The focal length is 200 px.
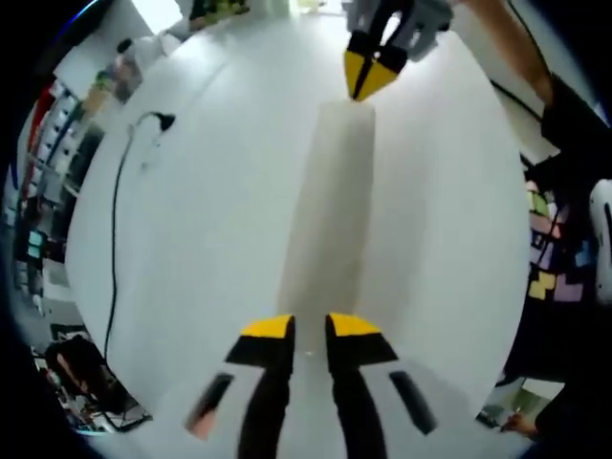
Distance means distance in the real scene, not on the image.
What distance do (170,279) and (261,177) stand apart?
16.2 cm

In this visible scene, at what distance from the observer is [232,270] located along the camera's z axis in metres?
0.180

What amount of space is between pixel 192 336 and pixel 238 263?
10.5 cm

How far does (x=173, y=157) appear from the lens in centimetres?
23.9

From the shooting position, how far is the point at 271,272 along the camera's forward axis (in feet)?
0.573

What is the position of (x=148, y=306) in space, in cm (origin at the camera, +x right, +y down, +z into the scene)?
(-21.7, 10.6, 18.3)

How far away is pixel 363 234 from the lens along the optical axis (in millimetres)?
172

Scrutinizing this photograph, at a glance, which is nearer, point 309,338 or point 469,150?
point 309,338

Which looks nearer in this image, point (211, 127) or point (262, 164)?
point (262, 164)

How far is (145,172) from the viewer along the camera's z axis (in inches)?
9.70

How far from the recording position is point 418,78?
219mm

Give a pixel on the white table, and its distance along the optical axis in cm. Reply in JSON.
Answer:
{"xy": [191, 239], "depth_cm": 19.6}

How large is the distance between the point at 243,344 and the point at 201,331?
140mm

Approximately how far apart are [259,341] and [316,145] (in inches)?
7.42

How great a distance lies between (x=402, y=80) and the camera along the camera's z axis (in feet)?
0.721

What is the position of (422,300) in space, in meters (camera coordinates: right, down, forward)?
(0.097, 0.065, 0.149)

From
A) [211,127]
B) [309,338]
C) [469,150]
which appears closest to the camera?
[309,338]

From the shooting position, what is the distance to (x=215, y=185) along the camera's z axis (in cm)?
20.9
